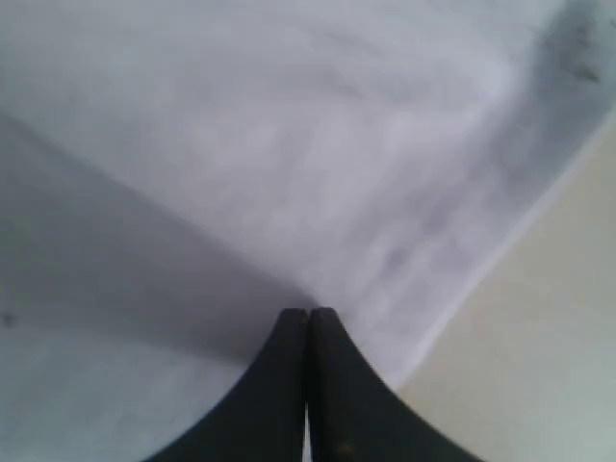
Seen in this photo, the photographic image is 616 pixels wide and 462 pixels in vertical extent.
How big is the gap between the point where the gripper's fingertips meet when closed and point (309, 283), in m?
0.01

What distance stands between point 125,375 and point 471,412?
0.339 feet

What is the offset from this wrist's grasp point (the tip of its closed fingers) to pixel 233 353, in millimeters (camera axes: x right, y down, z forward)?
(-18, 3, -1)

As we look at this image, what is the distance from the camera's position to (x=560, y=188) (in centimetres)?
15.1

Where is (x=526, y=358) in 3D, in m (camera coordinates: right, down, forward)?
(0.069, 0.046, 0.150)

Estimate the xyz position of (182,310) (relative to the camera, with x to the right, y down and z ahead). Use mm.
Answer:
(-30, 23, 113)

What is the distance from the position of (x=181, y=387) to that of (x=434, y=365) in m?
0.08

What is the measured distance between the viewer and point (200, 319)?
11.5 cm

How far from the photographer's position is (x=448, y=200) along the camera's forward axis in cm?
13.5

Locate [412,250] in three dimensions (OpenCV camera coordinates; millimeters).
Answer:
(30, 11, 134)

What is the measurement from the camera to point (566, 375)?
15.1 cm

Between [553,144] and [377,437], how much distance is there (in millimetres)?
113

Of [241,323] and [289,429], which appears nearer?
[289,429]

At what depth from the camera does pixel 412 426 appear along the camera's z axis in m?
0.07

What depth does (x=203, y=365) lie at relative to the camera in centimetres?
11.7

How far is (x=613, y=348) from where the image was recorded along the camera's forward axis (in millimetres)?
152

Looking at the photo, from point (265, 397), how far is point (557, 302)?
0.372 feet

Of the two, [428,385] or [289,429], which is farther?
[428,385]

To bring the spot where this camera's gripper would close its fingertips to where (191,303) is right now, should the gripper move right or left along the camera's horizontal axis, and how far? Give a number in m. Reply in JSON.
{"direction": "left", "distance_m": 0.027}

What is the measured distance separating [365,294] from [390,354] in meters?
0.02

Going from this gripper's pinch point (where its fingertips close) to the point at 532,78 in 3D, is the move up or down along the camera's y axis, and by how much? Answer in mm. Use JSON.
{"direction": "up", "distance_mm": 71}

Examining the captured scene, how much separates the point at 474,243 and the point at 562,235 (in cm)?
3.3

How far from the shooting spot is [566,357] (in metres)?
0.15

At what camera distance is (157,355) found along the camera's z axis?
0.11 meters
